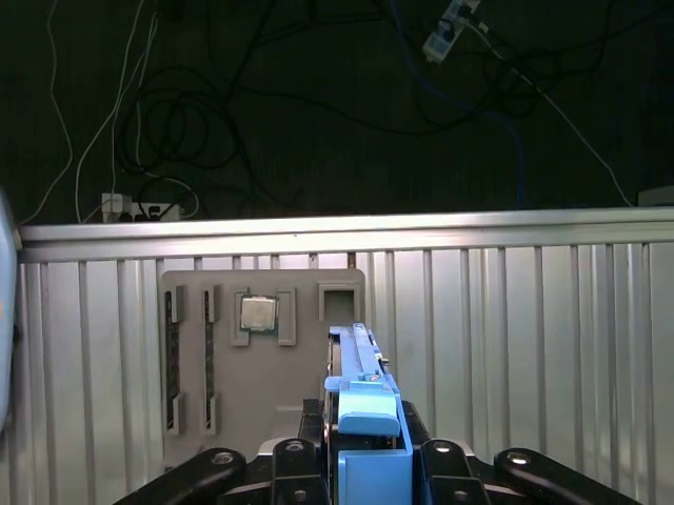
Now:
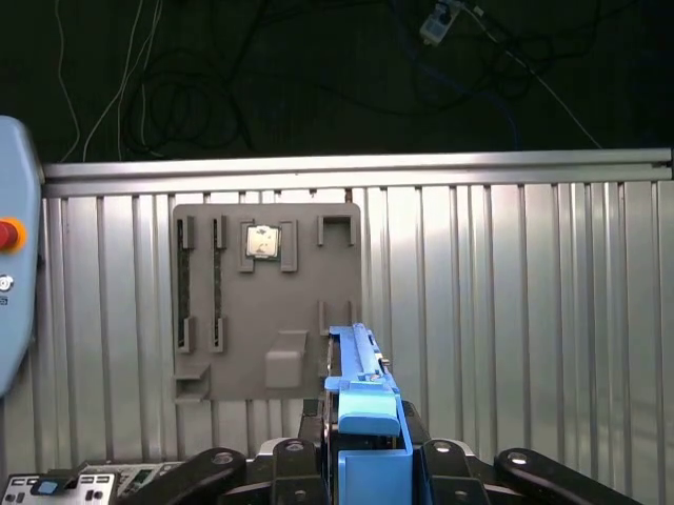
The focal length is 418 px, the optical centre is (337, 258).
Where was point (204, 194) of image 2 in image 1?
[195, 258]
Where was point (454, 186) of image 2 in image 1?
[466, 249]
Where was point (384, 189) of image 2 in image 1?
[391, 253]
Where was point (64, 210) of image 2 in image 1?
[44, 276]
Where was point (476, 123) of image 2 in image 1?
[481, 142]
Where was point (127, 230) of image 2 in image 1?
[112, 299]
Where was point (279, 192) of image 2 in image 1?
[277, 256]
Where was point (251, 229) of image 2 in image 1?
[245, 300]
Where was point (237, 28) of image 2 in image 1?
[234, 45]
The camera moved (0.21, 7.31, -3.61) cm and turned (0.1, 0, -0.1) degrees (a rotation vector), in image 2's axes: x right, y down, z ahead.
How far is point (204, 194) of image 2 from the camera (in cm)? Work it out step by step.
In image 1: (195, 258)
Lens distortion: small
Without the rotation = (195, 258) rotated by (-0.1, 0, 0.1) degrees = (195, 258)
Parallax in y = 258 - 194 = 64 px
Pixels from centre = 258 - 258 = 0 px
Depth = (focal length * move down - pixels from centre * move ahead) / parallax = (418 * 7.31 - 0 * (-3.61)) / 64 = (3055.58 - 0) / 64 = 3055.58 / 64 = 47.7 cm
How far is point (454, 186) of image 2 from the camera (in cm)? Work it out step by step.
In image 1: (466, 249)
Lens distortion: small
Without the rotation = (466, 249) rotated by (-0.1, 0, 0.1) degrees = (466, 250)
Parallax in y = 250 - 186 = 64 px
Pixels from centre = 250 - 258 = -8 px
Depth = (focal length * move down - pixels from centre * move ahead) / parallax = (418 * 7.31 - (-8) * (-3.61)) / 64 = (3055.58 - 28.88) / 64 = 3026.7 / 64 = 47.3 cm
